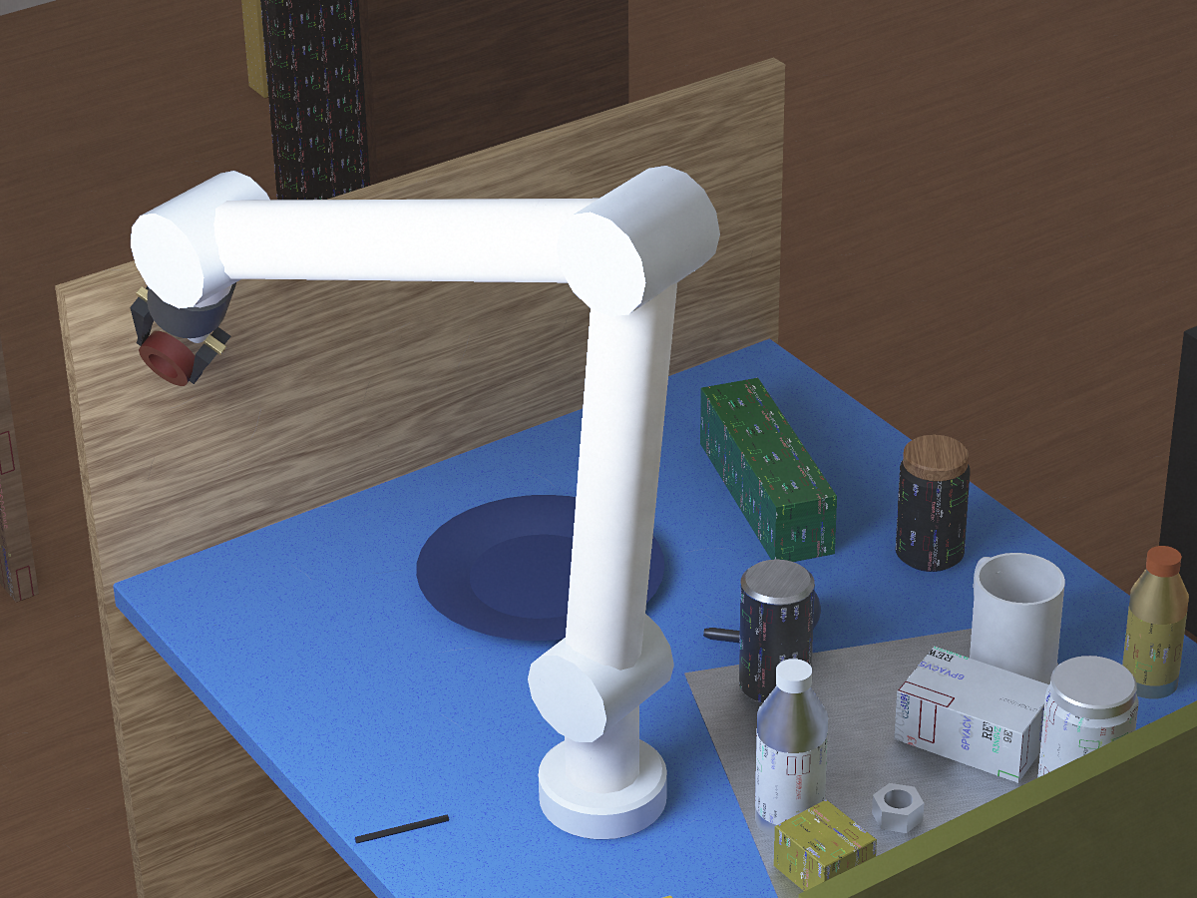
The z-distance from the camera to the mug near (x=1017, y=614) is 2.6 meters.
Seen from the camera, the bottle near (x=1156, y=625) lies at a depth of 2.6 meters.
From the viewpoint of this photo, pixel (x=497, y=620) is 2.7 meters away.
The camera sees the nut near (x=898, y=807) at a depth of 2.5 meters.
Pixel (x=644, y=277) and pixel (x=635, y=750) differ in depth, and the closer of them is pixel (x=644, y=277).
